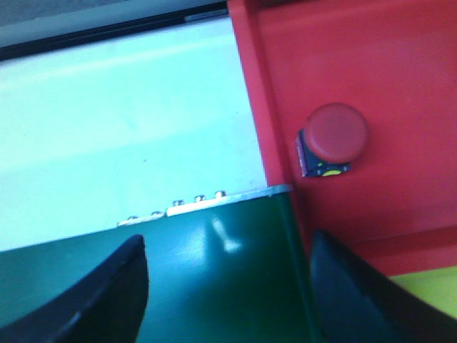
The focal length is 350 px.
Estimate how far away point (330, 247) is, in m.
0.099
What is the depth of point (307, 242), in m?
0.270
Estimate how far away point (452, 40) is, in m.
0.298
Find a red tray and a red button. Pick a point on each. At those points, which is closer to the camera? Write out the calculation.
Red tray: pixel (378, 56), depth ≈ 30.0 cm
Red button: pixel (335, 128), depth ≈ 21.3 cm
Depths: 21.3 < 30.0
Answer: red button
